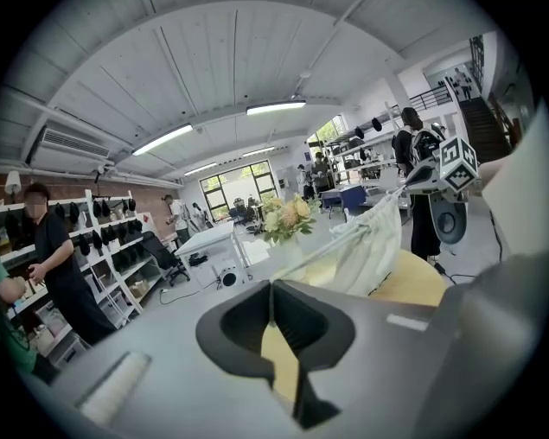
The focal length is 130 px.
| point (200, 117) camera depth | 6.1 ft |
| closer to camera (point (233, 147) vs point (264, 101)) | Point (264, 101) |
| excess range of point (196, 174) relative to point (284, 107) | 7.6 ft |
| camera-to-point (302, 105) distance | 6.8 ft |
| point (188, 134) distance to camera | 7.6 ft |
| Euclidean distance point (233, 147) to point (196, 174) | 6.0 ft |
